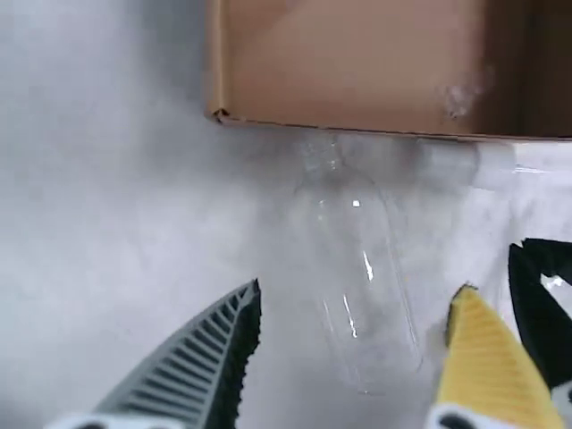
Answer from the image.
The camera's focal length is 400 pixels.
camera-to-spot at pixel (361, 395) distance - 8.5 in.
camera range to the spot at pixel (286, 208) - 7.5 in.
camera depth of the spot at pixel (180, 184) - 7.1 in.
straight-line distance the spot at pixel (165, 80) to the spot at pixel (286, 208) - 3.0 in.
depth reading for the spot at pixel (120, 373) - 7.7 in.
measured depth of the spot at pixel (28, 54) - 6.5 in.
